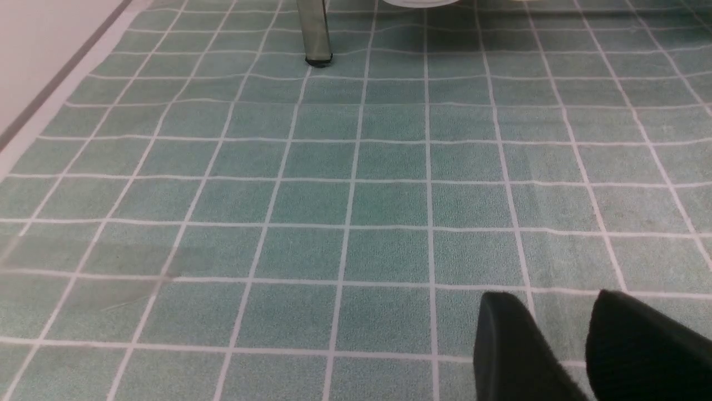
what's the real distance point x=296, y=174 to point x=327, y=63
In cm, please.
about 12.3 cm

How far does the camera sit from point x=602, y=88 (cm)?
about 34.2 cm

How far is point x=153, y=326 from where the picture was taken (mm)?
about 223 mm

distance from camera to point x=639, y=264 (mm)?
about 239 mm

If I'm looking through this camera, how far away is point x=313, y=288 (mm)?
about 235 mm

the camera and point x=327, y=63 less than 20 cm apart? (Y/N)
N

